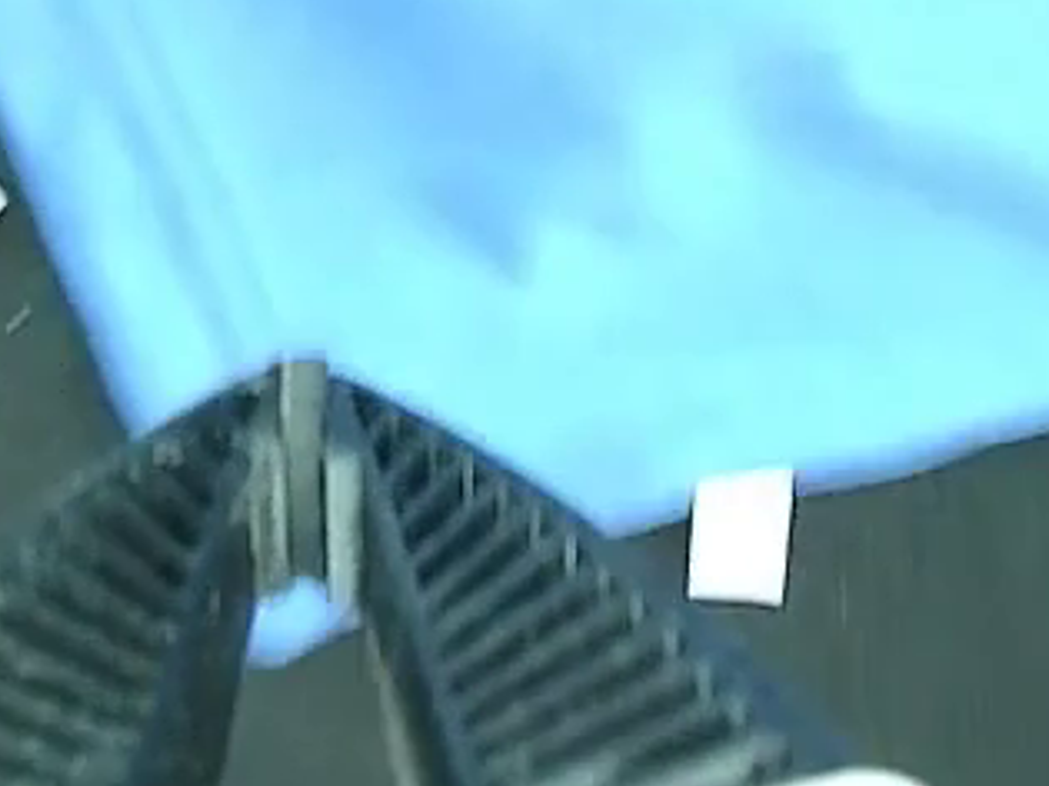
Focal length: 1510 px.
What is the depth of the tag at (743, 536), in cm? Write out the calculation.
Physical span ≈ 1.4 cm
Endpoints: (689, 531), (792, 541)
Span in pixels = sqrt((792 - 689)^2 + (541 - 531)^2) = 103 px
Distance = focal length * physical span / span in pixels = 1510 * 1.4 / 103 = 20.5 cm
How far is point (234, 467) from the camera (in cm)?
11.6
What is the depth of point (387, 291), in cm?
20.1
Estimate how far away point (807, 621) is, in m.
0.21
